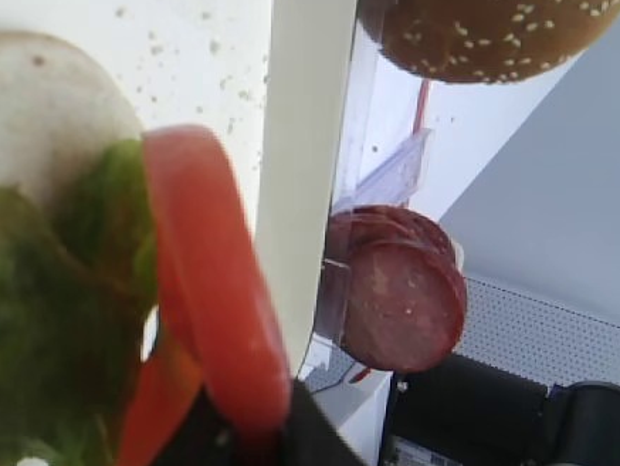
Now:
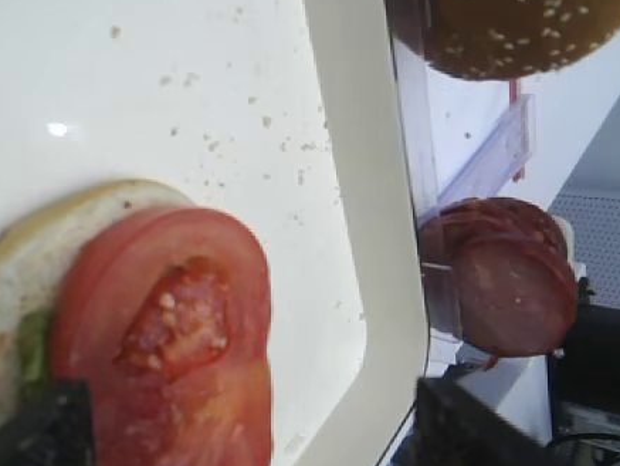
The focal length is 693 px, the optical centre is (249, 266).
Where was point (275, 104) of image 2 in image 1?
[227, 32]
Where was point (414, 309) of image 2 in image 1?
[305, 302]
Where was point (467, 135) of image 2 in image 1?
[374, 149]
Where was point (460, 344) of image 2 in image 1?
[336, 351]
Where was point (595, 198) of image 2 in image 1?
hidden
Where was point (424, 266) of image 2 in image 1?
[324, 260]
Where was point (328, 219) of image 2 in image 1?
[244, 183]
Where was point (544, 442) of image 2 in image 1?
out of view
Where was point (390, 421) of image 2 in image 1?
hidden
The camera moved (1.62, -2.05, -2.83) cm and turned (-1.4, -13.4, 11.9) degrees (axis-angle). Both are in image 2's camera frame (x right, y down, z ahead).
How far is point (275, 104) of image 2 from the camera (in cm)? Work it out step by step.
Match in image 1: (227, 32)
Lens distortion: small
With the camera's turn undone = (227, 32) rotated by (1.4, 13.4, -11.9) degrees = (339, 3)
Shift in y = 3 − 104 = -101 px
Pixels from centre = 3 − 266 = -263 px
Depth = (focal length × move down − pixels from centre × move ahead) / shift = (693 × (-2.05) − (-263) × (-2.83)) / (-101) = (-1420.65 − 744.29) / (-101) = -2164.94 / (-101) = 21.4 cm
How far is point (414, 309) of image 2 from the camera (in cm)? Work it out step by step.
Match in image 1: (305, 302)
Lens distortion: small
With the camera's turn undone = (305, 302) rotated by (1.4, 13.4, -11.9) degrees = (478, 256)
Shift in x = 478 − 414 = 64 px
Pixels from centre = 478 − 249 = 229 px
Depth = (focal length × move right − pixels from centre × move ahead) / shift = (693 × 1.62 − 229 × (-2.83)) / 64 = (1122.66 − (-648.07)) / 64 = 1770.73 / 64 = 27.7 cm
